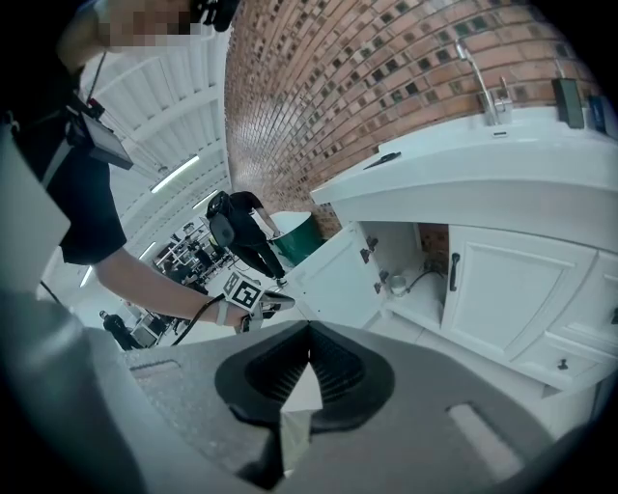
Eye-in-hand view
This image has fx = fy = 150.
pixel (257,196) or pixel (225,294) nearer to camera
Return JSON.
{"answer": "pixel (225,294)"}
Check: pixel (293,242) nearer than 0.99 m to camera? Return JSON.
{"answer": false}
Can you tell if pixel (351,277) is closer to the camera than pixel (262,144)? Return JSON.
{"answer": true}
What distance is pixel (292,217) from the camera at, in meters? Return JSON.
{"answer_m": 1.86}
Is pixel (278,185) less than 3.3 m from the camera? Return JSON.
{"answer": true}
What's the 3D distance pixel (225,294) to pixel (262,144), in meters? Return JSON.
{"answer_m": 1.81}
